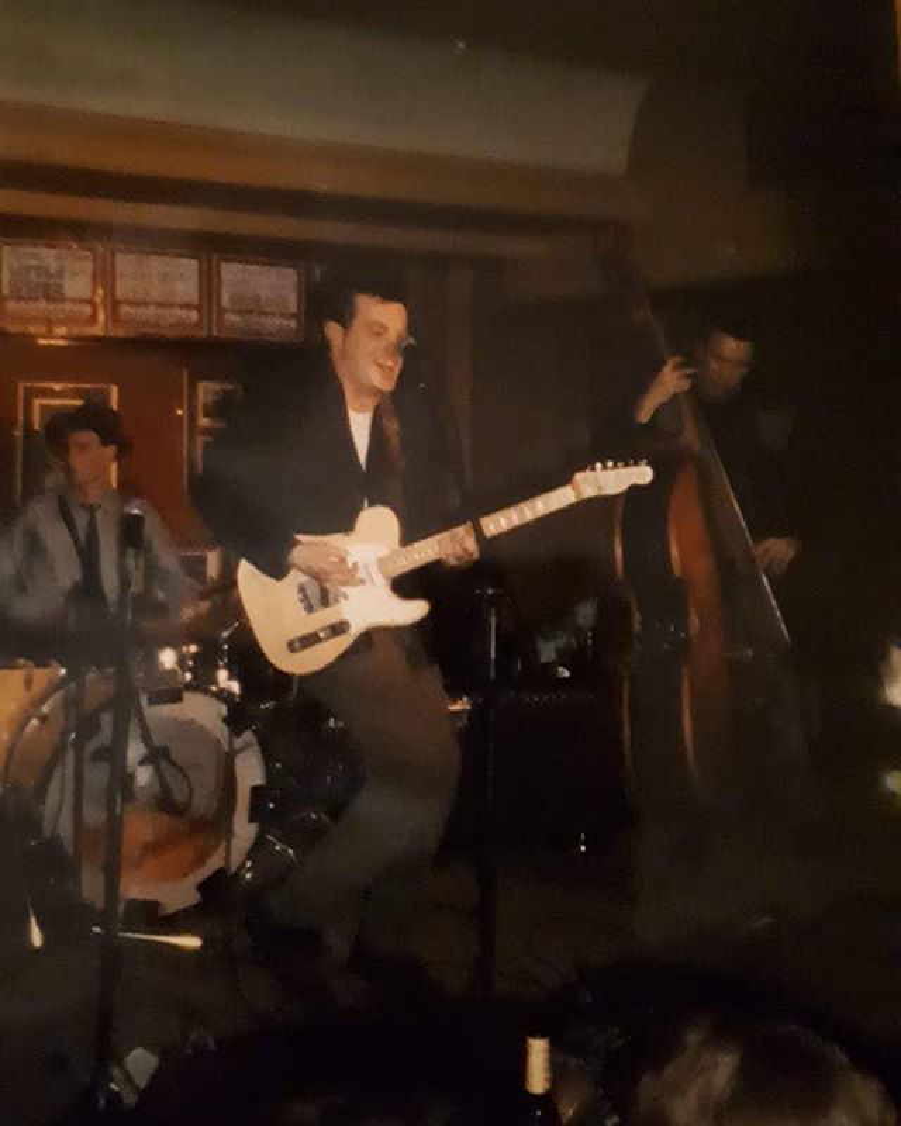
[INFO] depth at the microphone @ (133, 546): 405.7 centimetres
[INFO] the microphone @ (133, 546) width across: 4.2 centimetres
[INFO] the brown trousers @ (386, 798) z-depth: 423.4 centimetres
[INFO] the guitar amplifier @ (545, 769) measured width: 51.3 centimetres
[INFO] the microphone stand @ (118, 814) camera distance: 405.9 centimetres
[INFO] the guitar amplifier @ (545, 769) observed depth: 435.3 centimetres
